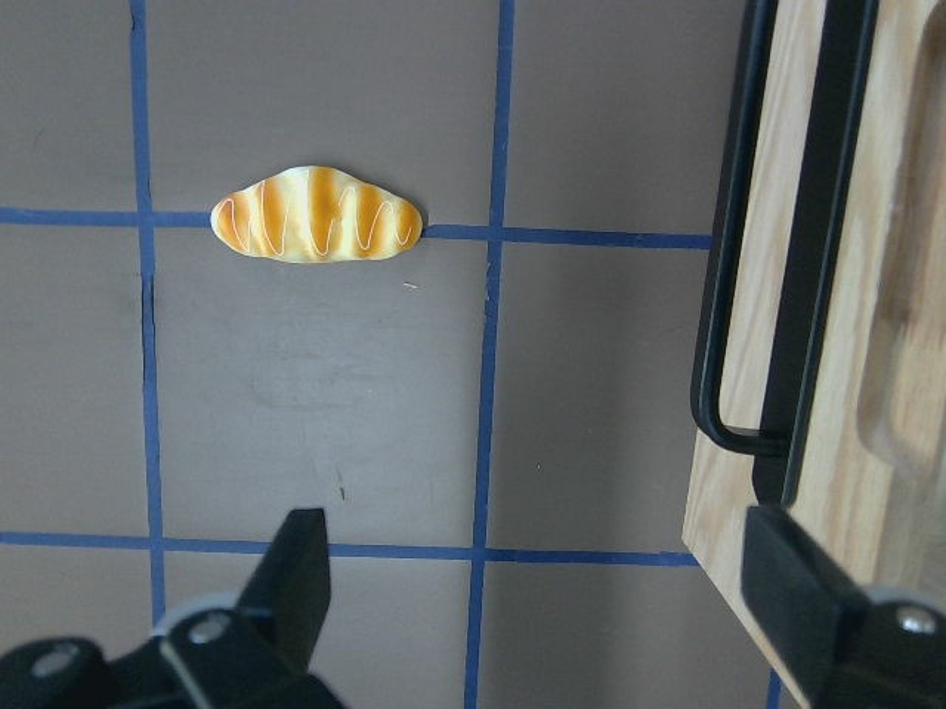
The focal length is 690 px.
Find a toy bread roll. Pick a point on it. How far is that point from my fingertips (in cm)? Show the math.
Where the fingertips would meet: pixel (534, 520), depth ~ 15.9 cm
Toy bread roll: pixel (306, 214), depth ~ 39.3 cm
Ahead = object depth - fingertip depth = 39.3 - 15.9 = 23.4 cm
Right of the fingertips ~ -11.3 cm
Down from the fingertips ~ -11.7 cm
Distance = sqrt(ahead**2 + right**2 + down**2) = sqrt(23.4**2 + (-11.3)**2 + (-11.7)**2) = 28.5 cm
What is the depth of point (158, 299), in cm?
43.4
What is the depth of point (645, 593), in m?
0.478
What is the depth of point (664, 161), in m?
0.426
